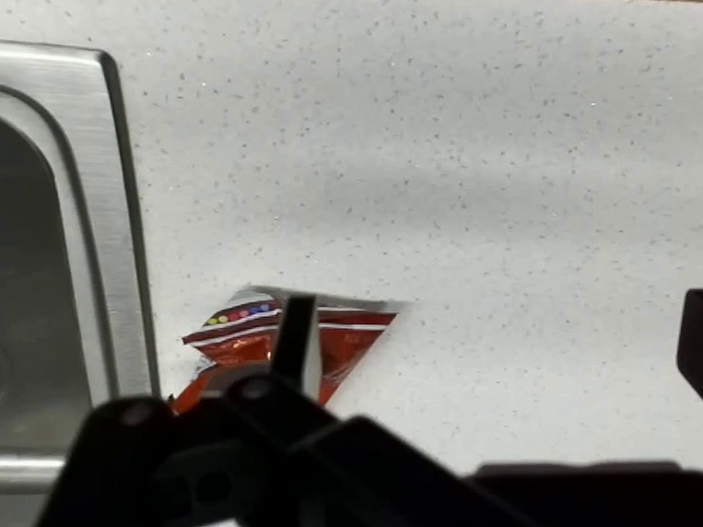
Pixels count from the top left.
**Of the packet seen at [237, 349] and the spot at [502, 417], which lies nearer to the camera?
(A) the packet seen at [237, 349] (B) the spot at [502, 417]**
A

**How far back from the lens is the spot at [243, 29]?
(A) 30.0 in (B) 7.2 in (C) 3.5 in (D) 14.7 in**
D

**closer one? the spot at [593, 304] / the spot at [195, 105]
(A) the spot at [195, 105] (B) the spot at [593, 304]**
A

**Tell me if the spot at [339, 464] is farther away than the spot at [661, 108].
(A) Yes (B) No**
B

